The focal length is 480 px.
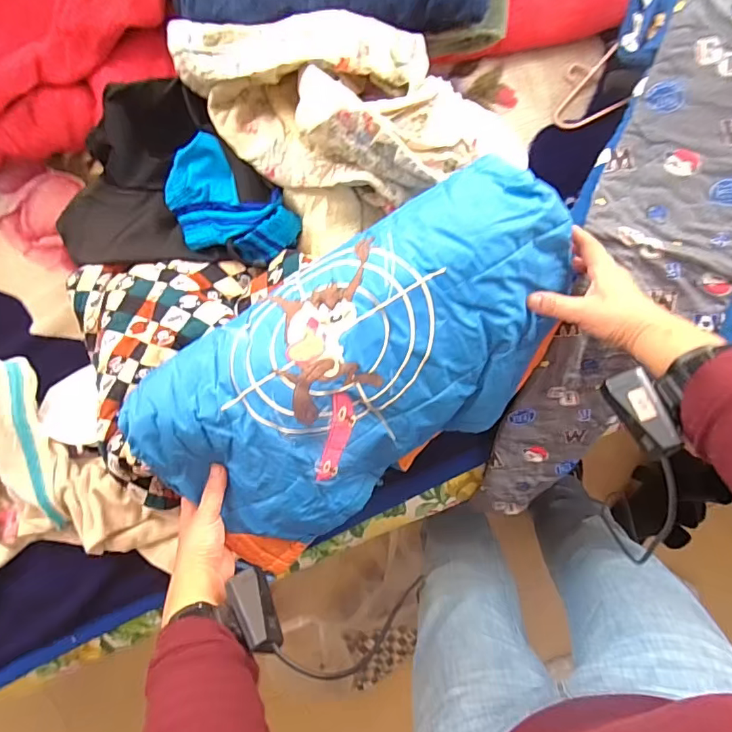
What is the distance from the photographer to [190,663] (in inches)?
14.71

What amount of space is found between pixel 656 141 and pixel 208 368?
524 mm

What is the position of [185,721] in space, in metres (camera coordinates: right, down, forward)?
(-0.131, 0.258, 0.348)

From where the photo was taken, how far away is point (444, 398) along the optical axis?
19.10 inches

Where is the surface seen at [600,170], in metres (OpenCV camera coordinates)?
(0.270, -0.226, 0.552)

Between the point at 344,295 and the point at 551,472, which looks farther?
the point at 551,472

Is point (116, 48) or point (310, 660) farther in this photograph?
point (310, 660)

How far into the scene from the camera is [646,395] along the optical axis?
0.375 m

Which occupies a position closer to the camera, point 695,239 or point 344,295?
point 344,295

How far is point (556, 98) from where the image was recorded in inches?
23.52

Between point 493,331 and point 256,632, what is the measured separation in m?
0.341

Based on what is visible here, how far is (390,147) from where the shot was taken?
1.606 feet

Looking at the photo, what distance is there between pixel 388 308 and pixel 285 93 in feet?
0.922

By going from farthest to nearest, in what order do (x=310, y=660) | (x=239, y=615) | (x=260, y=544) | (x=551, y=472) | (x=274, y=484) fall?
1. (x=310, y=660)
2. (x=551, y=472)
3. (x=260, y=544)
4. (x=274, y=484)
5. (x=239, y=615)

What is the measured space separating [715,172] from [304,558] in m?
0.689

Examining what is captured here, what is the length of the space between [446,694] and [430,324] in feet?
1.410

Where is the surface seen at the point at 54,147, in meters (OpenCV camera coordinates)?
(-0.378, -0.265, 0.580)

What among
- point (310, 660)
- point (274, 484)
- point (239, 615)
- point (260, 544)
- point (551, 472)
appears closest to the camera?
point (239, 615)

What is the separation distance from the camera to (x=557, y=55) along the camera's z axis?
59.2 cm

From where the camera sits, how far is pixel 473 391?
1.640 feet

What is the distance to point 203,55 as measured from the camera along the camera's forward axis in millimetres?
496

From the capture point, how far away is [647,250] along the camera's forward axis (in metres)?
0.514

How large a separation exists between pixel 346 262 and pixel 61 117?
0.400 meters
